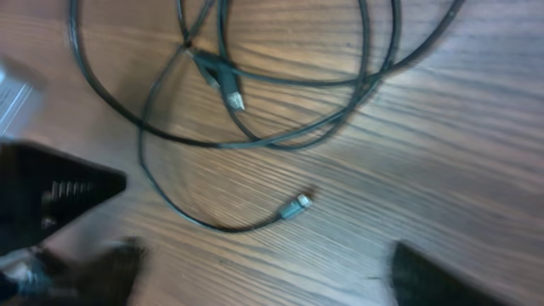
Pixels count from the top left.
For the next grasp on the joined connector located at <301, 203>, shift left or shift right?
Right

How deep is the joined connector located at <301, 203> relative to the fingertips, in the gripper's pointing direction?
10.5cm

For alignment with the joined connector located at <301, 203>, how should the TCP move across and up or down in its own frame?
2.4cm to the right; 5.3cm down

